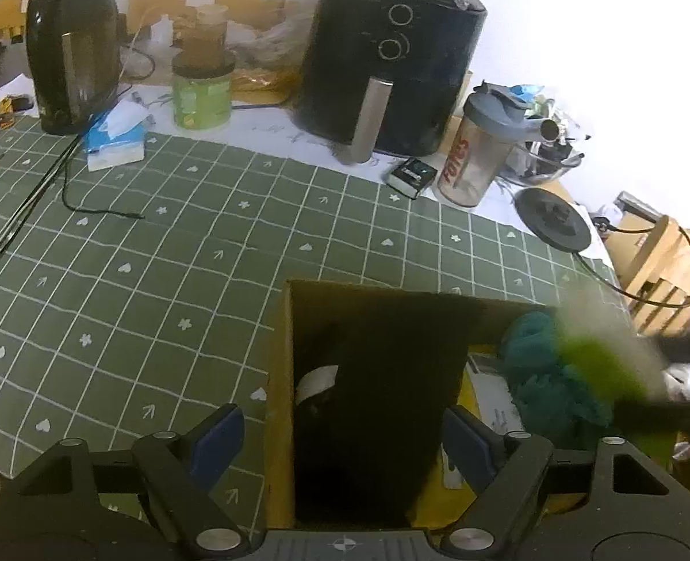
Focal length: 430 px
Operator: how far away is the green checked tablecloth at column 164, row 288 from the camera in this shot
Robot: The green checked tablecloth at column 164, row 288 sits about 41.9 cm away.
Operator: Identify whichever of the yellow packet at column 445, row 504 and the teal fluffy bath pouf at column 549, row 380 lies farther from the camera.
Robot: The teal fluffy bath pouf is further away.
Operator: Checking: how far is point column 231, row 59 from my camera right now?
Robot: Estimated at 55.2 cm.
